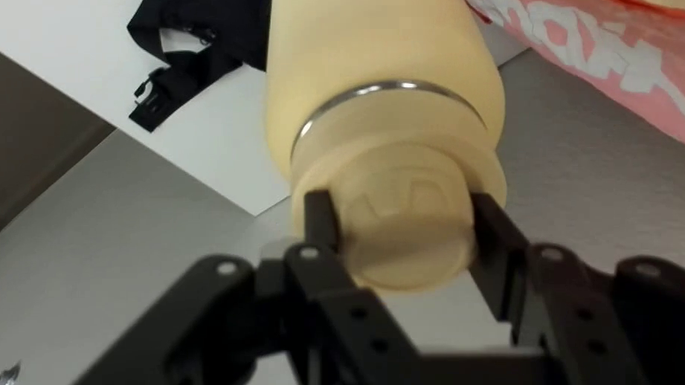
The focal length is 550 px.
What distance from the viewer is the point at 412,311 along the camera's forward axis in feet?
1.938

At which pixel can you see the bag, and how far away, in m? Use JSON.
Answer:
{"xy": [605, 47], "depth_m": 0.352}

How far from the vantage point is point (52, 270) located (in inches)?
55.63

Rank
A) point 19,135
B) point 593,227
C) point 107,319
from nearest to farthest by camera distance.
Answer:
point 593,227 < point 107,319 < point 19,135

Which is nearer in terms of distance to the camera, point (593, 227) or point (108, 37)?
point (593, 227)

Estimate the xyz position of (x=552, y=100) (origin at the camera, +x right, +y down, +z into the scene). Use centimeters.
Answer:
(23.4, -10.4, 63.0)

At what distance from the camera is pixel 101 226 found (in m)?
1.357

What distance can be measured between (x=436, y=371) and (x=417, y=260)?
6.9cm

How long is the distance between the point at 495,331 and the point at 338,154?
0.407 m

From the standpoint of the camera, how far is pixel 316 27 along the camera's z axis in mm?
195

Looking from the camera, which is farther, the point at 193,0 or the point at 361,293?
the point at 193,0

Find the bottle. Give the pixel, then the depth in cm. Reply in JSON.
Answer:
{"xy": [374, 10], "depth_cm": 19.1}

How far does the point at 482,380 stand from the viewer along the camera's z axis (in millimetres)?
93

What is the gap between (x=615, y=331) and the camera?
0.320 ft

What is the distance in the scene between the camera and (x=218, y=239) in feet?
3.068

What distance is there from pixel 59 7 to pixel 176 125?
20.8 centimetres

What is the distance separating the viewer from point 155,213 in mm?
1180

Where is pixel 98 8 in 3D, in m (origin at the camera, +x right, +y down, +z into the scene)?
(-0.276, -0.209, 0.589)

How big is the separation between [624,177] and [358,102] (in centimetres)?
43.6
